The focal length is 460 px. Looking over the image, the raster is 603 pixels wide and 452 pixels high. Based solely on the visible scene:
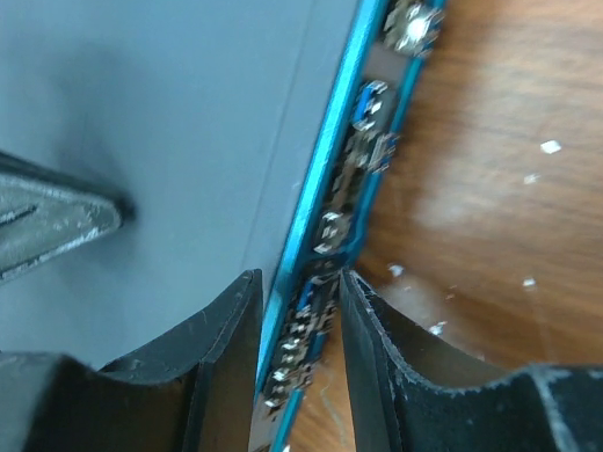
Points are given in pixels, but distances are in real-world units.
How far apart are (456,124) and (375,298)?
7.3cm

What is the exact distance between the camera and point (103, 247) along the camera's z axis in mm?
232

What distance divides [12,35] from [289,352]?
264mm

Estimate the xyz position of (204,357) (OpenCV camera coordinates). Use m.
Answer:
(-0.016, 0.022, 0.076)

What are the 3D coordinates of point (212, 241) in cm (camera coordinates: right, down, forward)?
(-3.4, 0.6, 17.6)

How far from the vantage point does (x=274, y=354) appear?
0.164 m

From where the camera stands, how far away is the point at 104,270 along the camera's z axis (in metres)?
0.233

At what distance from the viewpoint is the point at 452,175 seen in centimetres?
15.5

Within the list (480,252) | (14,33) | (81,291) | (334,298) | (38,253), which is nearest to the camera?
(480,252)

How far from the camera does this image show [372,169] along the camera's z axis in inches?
6.08

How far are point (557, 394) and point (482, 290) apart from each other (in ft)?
0.419

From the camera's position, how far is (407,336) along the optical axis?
3.48 inches

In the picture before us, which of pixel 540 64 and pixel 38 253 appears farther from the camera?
pixel 38 253

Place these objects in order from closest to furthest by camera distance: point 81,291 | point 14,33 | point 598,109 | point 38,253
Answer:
point 598,109
point 38,253
point 81,291
point 14,33

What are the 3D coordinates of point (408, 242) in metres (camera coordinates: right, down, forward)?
(0.039, 0.006, 0.168)

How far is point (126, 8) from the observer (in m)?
0.198

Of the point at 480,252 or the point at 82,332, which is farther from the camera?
the point at 82,332

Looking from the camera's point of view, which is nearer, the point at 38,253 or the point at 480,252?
the point at 480,252

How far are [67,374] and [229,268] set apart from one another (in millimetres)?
136

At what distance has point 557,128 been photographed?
133 mm

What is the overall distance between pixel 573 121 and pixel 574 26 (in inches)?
1.05

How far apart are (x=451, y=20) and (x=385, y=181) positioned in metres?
0.059

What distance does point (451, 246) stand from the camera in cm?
15.8
